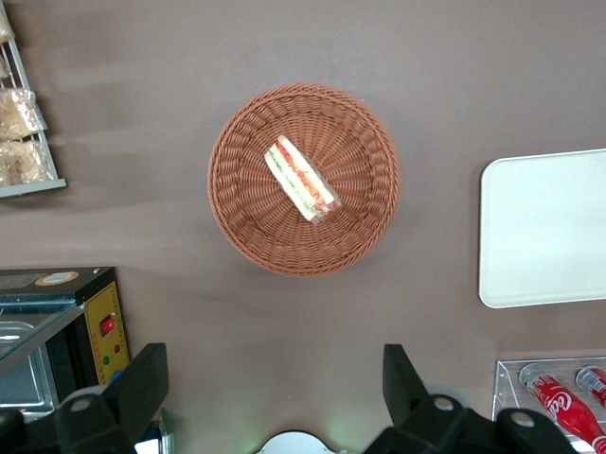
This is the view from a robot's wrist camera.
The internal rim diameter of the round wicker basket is 27.4 cm.
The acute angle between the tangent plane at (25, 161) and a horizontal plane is 10 degrees.
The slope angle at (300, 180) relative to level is 41 degrees.
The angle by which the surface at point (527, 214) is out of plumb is 89 degrees.
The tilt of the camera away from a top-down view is 13 degrees.
